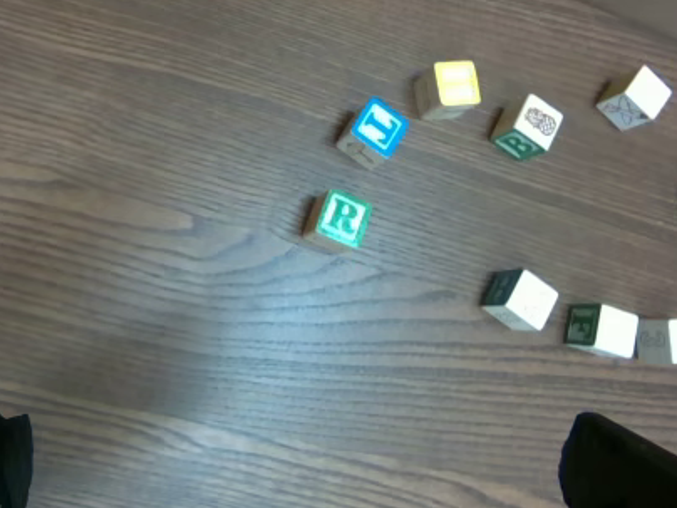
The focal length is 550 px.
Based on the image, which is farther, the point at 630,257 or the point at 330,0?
the point at 630,257

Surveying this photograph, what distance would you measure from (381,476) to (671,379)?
243 millimetres

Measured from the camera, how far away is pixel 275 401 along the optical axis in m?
0.341

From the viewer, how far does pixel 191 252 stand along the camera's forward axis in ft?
1.096

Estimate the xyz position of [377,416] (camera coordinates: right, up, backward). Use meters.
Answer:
(0.025, -0.106, -0.362)

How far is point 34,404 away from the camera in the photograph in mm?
294

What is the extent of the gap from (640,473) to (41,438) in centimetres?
31.2

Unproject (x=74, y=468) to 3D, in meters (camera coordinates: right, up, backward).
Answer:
(-0.152, -0.124, -0.298)

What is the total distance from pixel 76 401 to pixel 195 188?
14.7cm

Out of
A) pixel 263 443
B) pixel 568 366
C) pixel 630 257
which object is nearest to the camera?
pixel 263 443

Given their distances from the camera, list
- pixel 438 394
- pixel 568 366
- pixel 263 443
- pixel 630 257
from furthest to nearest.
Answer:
pixel 630 257
pixel 568 366
pixel 438 394
pixel 263 443

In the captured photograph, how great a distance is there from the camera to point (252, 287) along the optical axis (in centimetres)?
34.4

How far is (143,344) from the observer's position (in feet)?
1.044

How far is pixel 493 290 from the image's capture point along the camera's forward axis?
0.393 metres

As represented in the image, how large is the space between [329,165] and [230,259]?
9.4cm

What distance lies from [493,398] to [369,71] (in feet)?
0.801

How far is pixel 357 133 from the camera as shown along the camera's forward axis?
346mm

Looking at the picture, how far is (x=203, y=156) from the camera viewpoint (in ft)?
1.126

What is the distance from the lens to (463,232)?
0.399 m

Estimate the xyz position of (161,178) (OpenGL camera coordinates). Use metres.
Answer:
(-0.112, 0.048, -0.333)

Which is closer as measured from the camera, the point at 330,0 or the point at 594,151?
the point at 330,0

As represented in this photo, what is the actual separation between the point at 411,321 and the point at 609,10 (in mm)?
309

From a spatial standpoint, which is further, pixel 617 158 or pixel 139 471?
pixel 617 158
